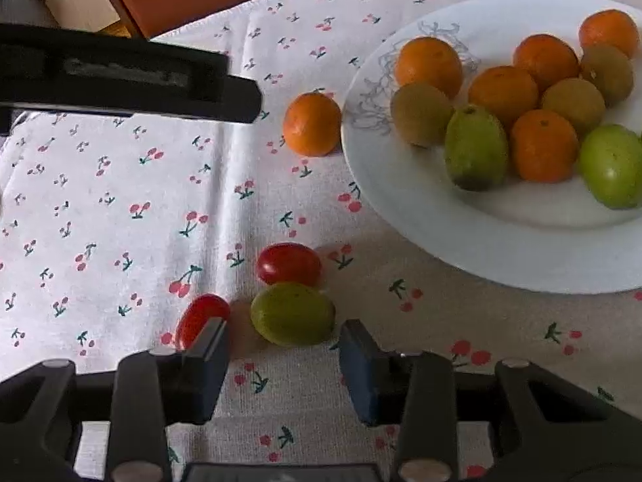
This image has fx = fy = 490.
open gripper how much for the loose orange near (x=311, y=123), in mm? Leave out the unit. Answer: 28
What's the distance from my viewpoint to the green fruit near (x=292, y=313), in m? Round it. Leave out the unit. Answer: 0.17
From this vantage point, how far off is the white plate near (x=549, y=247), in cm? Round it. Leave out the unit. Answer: 15
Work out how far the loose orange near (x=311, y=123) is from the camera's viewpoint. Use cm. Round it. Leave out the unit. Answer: 23
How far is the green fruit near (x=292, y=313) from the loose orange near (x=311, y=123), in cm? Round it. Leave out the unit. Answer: 10
